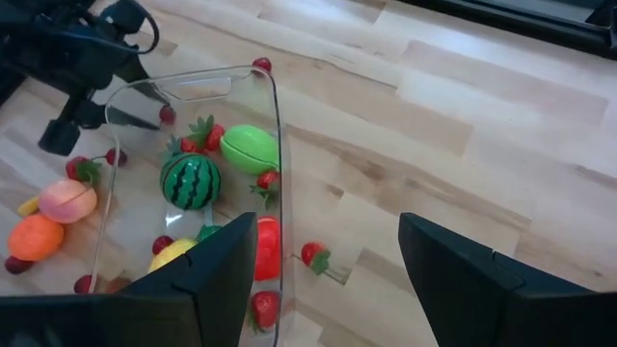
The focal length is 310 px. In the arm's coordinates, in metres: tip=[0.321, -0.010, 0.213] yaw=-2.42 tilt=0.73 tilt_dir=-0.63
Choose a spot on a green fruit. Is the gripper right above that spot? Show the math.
Green fruit: pixel (250, 148)
Going straight down, the gripper lands at: (361, 265)
Error right in the picture ~ -0.108 m
Error up in the picture ~ 0.116 m
Picture right, in the arm's axes = (cos(yaw), sin(yaw)) = (cos(-2.42), sin(-2.42)) = (-0.751, -0.661)
Picture up, in the arm's axes = (-sin(yaw), cos(yaw)) = (0.661, -0.751)
Move = error right * picture right + error up * picture up = -0.108 * (-0.751, -0.661) + 0.116 * (0.661, -0.751) = (0.158, -0.016) m
Goal = tip + move = (0.321, -0.010) + (0.158, -0.016) = (0.479, -0.026) m
Distance to move = sqrt(0.158**2 + (-0.016)**2) = 0.159 m
Lined up (within 0.02 m)? 0.159 >= 0.02, so no
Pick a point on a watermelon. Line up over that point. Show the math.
Watermelon: pixel (191, 180)
Going straight down, the gripper lands at: (361, 265)
Error right in the picture ~ -0.162 m
Error up in the picture ~ 0.080 m
Picture right, in the arm's axes = (cos(yaw), sin(yaw)) = (cos(-2.42), sin(-2.42)) = (-0.751, -0.661)
Picture up, in the arm's axes = (-sin(yaw), cos(yaw)) = (0.661, -0.751)
Move = error right * picture right + error up * picture up = -0.162 * (-0.751, -0.661) + 0.080 * (0.661, -0.751) = (0.175, 0.047) m
Goal = tip + move = (0.321, -0.010) + (0.175, 0.047) = (0.496, 0.037) m
Distance to move = sqrt(0.175**2 + 0.047**2) = 0.181 m
Lined up already (within 0.02 m)? 0.181 >= 0.02, so no
